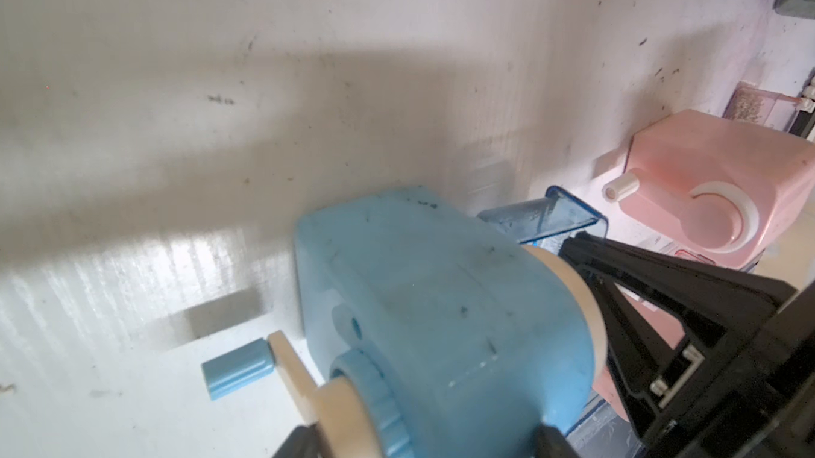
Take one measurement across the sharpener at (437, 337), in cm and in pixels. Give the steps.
True size ≈ 9.0 cm
Endpoints: (295, 243), (571, 426)
Apparent size = √((571 - 295)² + (426 - 243)²) = 331 px
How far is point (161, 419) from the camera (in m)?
0.131
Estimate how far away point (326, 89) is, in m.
0.115
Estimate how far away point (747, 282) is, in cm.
14.6
